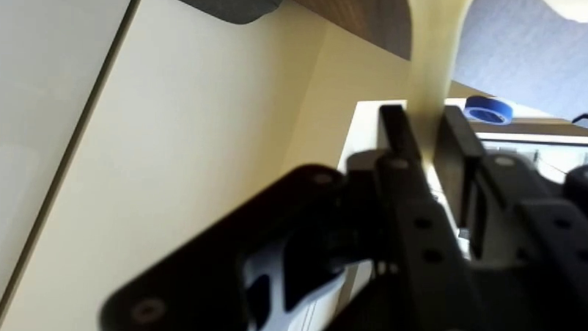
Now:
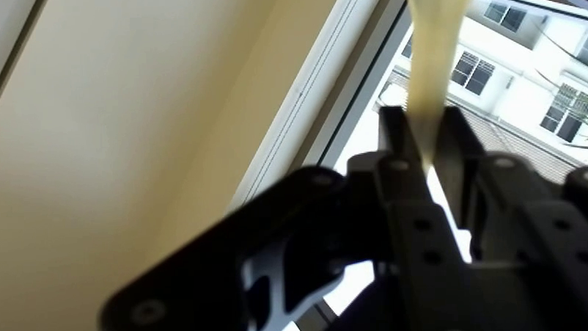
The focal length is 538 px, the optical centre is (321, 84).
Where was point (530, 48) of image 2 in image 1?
hidden
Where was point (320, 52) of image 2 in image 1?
hidden
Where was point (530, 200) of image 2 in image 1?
on the gripper
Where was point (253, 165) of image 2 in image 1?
out of view
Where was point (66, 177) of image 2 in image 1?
out of view
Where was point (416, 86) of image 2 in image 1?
moved
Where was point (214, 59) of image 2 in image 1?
hidden
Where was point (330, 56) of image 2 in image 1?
hidden
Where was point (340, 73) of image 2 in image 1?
hidden
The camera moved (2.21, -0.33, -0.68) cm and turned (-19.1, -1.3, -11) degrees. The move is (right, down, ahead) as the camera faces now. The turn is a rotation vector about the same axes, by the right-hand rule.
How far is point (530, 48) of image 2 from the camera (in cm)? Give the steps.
Match in image 1: hidden, so can't triangulate
Depth by eye ~ 367.4 cm
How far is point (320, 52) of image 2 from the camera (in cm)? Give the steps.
Match in image 1: hidden, so can't triangulate
Depth by eye ~ 147.0 cm
